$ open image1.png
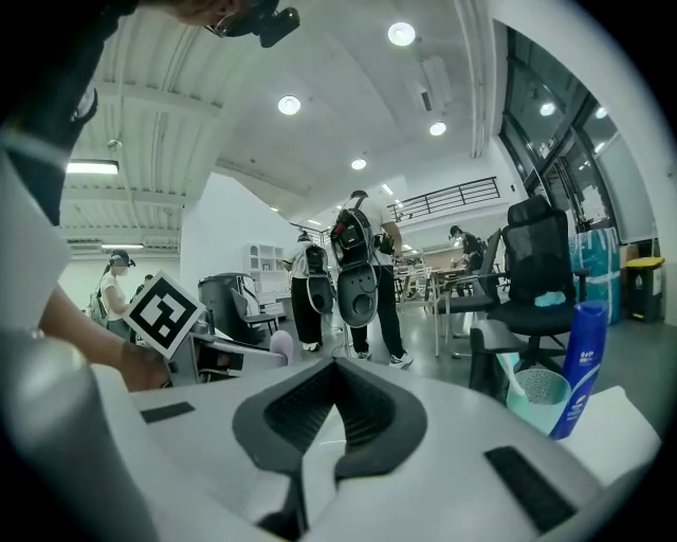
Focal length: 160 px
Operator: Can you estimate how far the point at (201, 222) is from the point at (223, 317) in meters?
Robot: 1.69 meters
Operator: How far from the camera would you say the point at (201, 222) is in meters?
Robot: 2.09 meters
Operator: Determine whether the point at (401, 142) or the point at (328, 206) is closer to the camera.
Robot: The point at (401, 142)
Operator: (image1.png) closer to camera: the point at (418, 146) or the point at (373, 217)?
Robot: The point at (373, 217)
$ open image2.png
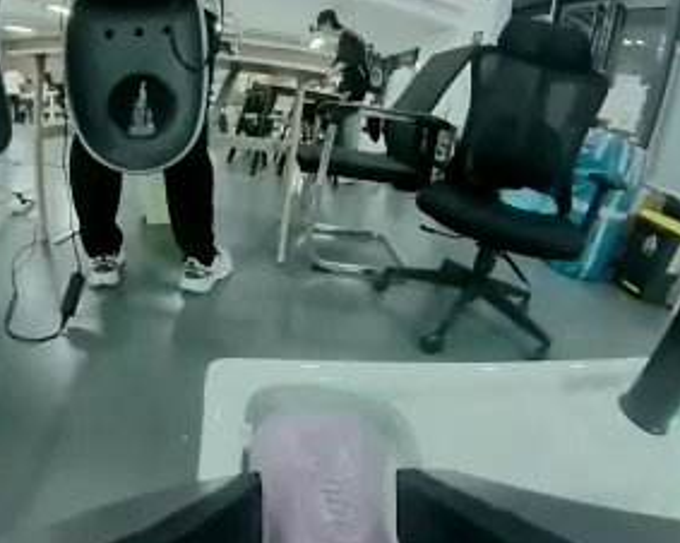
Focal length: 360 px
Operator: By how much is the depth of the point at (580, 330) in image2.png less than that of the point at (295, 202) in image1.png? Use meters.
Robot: 5.15 meters
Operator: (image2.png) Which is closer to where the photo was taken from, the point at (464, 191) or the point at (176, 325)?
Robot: The point at (176, 325)
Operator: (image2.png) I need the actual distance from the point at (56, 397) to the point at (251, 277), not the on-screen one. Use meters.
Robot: 0.74 meters
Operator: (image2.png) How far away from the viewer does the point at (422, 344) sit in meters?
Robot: 1.10 meters
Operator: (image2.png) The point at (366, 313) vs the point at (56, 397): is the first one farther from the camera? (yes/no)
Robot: Yes
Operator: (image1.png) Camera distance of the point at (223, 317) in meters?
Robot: 1.66 meters
